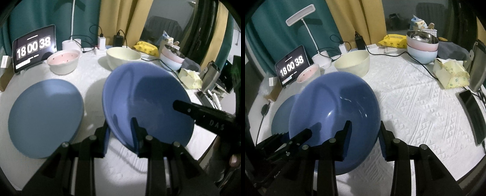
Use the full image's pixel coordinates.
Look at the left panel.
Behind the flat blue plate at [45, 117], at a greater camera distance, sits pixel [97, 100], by 7.1 centimeters.
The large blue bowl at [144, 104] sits 19.9 centimeters from the camera.
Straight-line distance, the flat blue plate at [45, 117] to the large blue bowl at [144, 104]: 22.4 centimeters.
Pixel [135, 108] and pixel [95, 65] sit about 23.1 centimeters from each other.
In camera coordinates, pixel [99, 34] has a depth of 39.7 centimeters.
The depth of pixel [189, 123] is 12.2 centimeters.
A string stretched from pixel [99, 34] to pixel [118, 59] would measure 28.4 centimeters.
